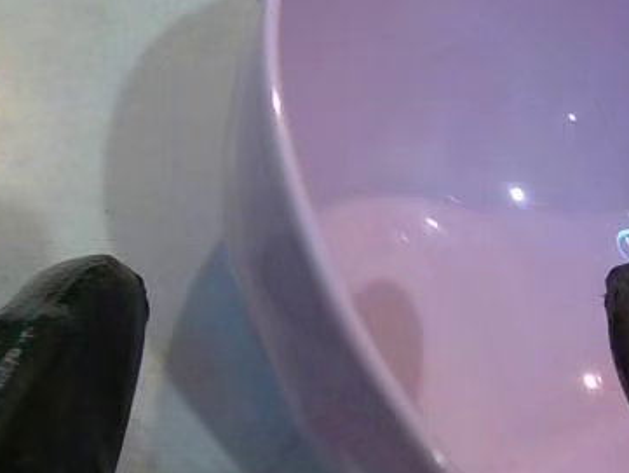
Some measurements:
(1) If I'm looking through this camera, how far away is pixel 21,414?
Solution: 6.6 cm
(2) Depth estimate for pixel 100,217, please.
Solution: 14.3 cm
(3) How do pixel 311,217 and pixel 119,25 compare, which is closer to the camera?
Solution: Pixel 311,217
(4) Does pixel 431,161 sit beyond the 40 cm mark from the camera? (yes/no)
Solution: No
